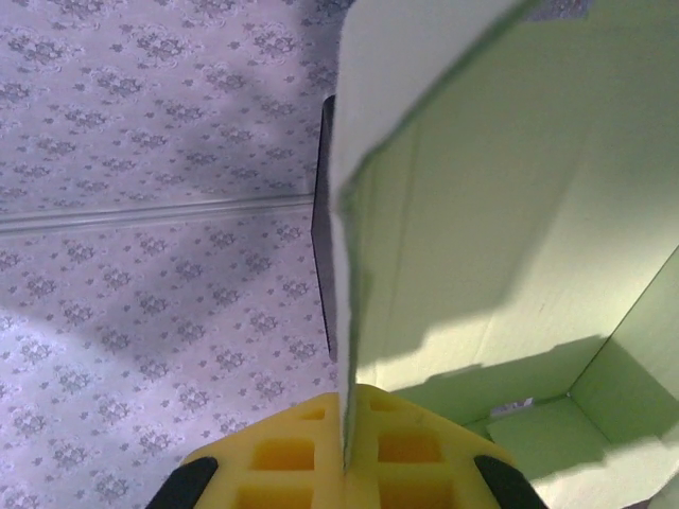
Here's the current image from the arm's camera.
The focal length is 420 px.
**Would you say the spot at pixel x=205, y=139 lies more than 63 inches from where the camera is?**
no

**From the camera's viewpoint, is the spot at pixel x=137, y=227 closer in than the spot at pixel x=455, y=446?**
no

**Camera distance of the spot at pixel x=59, y=468?**
about 25.7 inches

**Depth of the spot at pixel x=100, y=253 from the viewer?**
about 30.5 inches

**Quick one: depth of the spot at pixel x=233, y=250?**
about 31.7 inches

**The spot at pixel x=100, y=253 and the spot at pixel x=137, y=227: distance?**
about 3.2 inches

